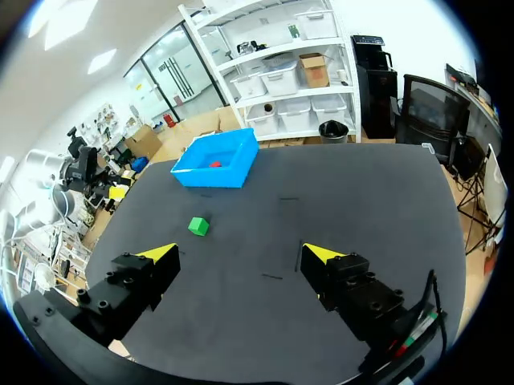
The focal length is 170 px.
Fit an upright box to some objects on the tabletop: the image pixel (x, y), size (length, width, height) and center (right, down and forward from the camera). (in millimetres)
1. green cube: [197, 226], [34, 32, 27], [-127, 79, 357] mm

